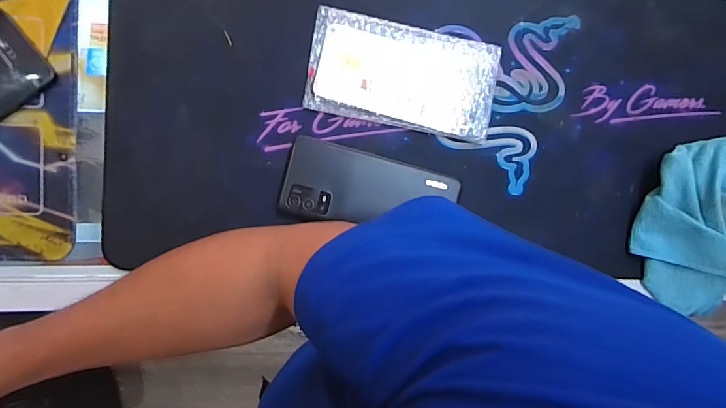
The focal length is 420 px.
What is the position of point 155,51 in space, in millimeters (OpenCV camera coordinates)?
(-181, -132, 377)

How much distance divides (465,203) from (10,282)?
1.331ft

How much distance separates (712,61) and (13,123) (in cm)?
67.3

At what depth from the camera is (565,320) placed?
0.499 feet

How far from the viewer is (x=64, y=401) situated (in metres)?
1.082

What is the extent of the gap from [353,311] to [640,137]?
38.0cm

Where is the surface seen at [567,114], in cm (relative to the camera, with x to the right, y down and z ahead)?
(20.2, -8.8, 42.9)

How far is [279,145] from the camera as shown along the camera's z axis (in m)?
0.391

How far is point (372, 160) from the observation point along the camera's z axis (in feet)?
1.304

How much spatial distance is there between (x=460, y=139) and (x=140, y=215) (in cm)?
30.0

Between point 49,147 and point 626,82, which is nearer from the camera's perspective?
point 49,147

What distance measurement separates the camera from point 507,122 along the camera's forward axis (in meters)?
0.420

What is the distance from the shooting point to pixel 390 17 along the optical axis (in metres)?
0.405

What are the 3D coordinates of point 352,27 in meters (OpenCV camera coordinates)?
(-0.009, -0.160, 0.397)

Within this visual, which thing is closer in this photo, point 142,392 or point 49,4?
point 49,4

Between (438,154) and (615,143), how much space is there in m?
0.186

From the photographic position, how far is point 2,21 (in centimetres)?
35.9

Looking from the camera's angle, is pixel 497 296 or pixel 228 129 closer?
pixel 497 296

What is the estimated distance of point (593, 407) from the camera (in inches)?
4.90

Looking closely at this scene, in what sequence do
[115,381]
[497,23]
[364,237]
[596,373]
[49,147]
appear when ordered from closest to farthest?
[596,373] → [364,237] → [49,147] → [497,23] → [115,381]

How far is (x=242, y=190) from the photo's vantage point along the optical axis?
0.387 meters

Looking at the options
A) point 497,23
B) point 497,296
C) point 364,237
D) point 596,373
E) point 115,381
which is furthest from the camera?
point 115,381

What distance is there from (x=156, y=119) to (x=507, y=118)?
32.6 centimetres
